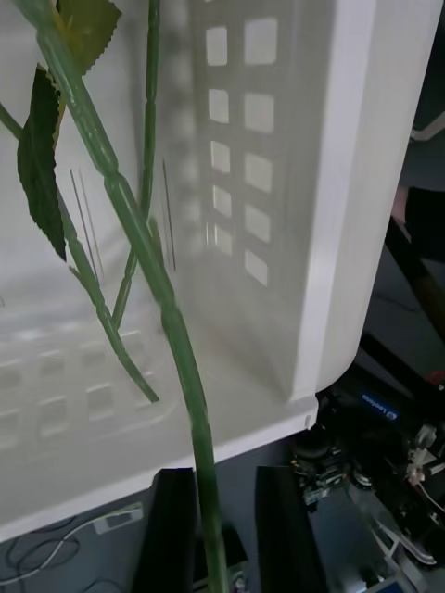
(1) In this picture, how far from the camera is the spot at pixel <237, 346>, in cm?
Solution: About 22.6 centimetres.
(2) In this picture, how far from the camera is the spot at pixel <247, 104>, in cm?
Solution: About 15.8 centimetres.
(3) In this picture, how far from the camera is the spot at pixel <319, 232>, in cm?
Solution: About 14.3 centimetres.
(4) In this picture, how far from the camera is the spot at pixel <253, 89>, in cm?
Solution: About 15.1 centimetres.
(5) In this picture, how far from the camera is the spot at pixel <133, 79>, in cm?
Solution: About 18.0 centimetres.
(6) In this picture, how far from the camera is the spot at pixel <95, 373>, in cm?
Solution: About 21.9 centimetres.
